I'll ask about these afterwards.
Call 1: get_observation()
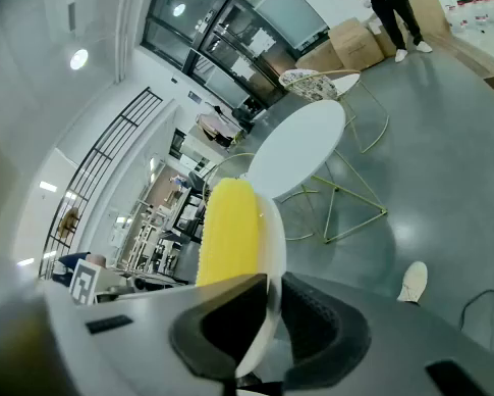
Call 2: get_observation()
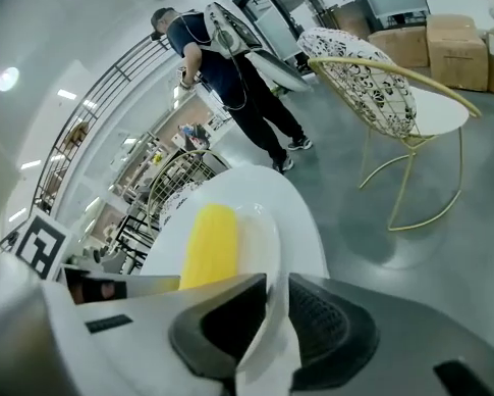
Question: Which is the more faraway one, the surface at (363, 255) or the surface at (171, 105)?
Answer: The surface at (171, 105).

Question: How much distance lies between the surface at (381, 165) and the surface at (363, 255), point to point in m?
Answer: ~0.580 meters.

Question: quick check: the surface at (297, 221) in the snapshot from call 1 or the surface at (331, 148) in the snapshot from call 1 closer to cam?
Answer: The surface at (331, 148) in the snapshot from call 1.

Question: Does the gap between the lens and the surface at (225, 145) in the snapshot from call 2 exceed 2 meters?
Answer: Yes.

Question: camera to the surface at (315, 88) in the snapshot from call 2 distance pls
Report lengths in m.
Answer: ~2.323 meters.

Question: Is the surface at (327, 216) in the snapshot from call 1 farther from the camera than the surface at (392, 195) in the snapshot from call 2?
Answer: Yes.

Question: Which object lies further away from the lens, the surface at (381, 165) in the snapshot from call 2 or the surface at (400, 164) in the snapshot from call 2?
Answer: The surface at (381, 165) in the snapshot from call 2.

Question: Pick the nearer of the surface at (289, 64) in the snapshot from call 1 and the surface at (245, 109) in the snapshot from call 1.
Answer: The surface at (289, 64) in the snapshot from call 1.

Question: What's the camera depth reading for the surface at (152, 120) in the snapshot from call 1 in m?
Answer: ~4.141 meters.

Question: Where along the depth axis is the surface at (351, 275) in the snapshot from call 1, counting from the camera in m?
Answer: ~0.654 meters.

